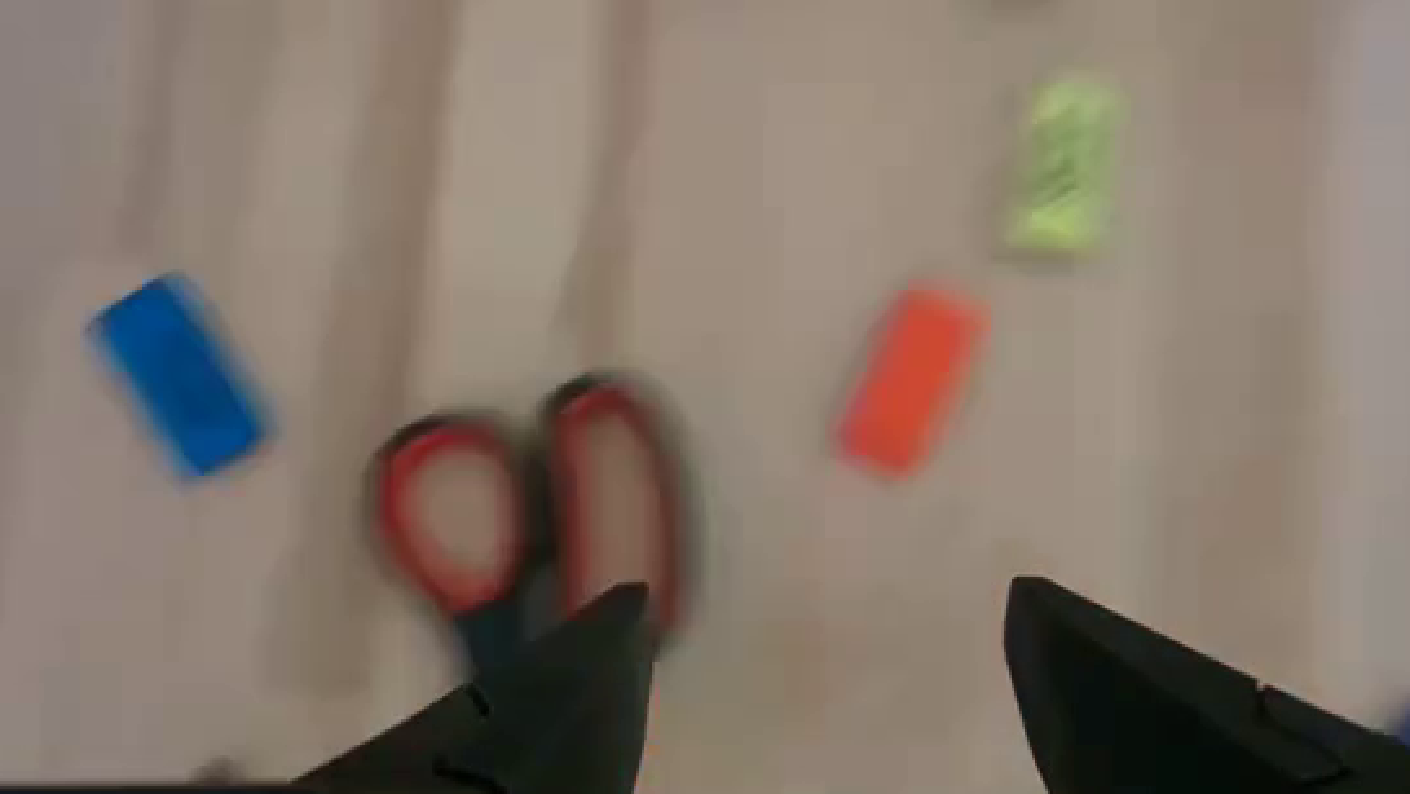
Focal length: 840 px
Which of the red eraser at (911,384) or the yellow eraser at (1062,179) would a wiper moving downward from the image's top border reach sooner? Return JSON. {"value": "the yellow eraser"}
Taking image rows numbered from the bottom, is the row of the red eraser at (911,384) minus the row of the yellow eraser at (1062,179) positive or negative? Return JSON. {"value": "negative"}
